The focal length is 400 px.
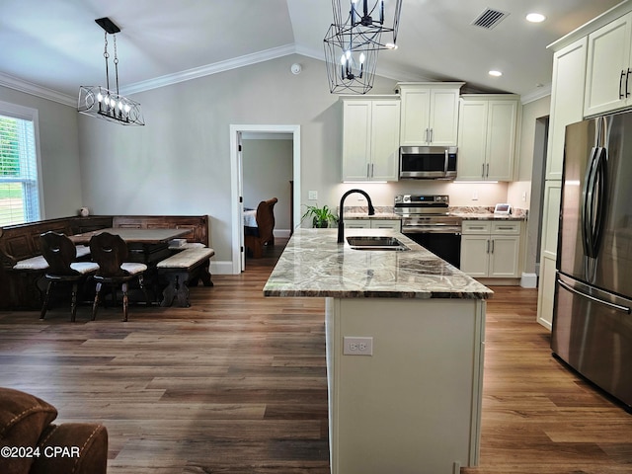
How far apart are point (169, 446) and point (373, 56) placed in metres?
4.96

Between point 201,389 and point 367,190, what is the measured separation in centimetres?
388

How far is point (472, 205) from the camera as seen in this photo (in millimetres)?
5762

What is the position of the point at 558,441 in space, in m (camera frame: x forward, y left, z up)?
(2.08, -1.25, -1.06)

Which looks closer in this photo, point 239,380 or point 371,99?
point 239,380

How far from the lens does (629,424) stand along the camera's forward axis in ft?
7.38

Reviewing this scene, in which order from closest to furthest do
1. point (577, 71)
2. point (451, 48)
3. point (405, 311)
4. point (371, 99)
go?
point (405, 311) → point (577, 71) → point (451, 48) → point (371, 99)

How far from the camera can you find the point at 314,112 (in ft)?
18.7

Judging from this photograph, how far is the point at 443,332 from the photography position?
1.69m

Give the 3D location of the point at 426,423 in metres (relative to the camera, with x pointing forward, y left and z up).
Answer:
(1.73, -0.47, -0.80)

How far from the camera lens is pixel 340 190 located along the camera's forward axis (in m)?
5.78

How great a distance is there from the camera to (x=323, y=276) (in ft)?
6.14

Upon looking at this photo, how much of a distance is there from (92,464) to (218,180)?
206 inches

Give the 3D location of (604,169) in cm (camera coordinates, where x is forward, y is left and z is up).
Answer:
(248, -177, 41)

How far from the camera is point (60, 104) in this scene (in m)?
5.32

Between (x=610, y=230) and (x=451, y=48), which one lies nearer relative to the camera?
(x=610, y=230)

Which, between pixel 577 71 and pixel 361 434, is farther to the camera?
pixel 577 71

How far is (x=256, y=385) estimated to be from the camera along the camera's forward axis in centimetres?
267

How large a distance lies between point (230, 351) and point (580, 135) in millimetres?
2991

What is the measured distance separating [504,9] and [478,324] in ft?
9.46

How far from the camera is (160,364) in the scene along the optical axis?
9.80 ft

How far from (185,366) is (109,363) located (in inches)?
22.8

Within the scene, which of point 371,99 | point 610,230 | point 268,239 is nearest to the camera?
point 610,230
